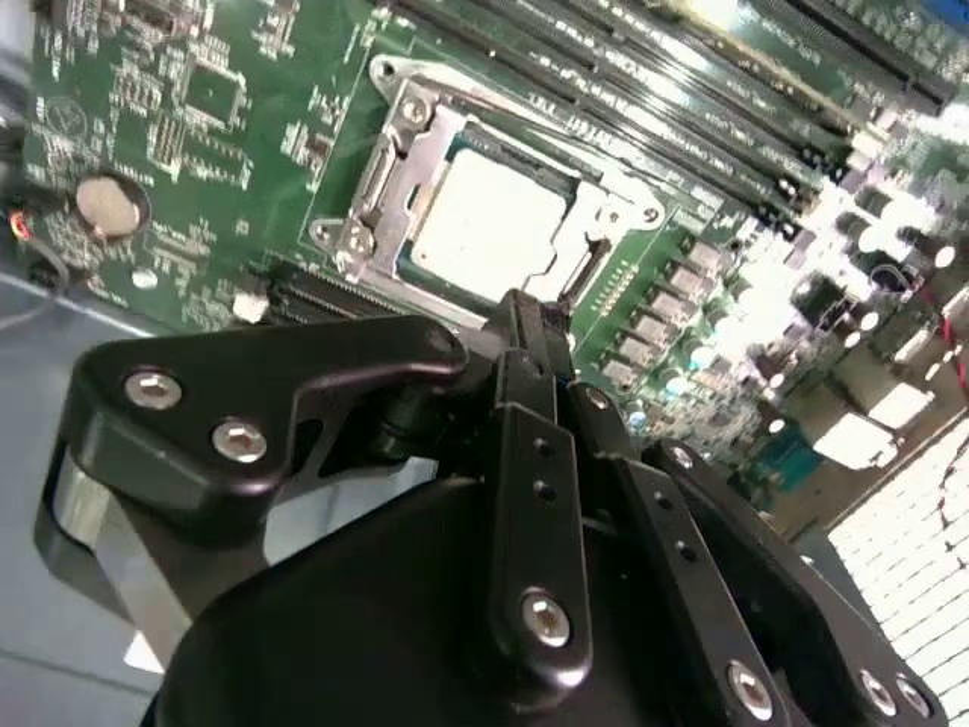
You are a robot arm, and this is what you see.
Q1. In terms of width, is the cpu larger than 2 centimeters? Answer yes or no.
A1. yes

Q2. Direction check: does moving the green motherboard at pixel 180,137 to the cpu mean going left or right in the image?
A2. right

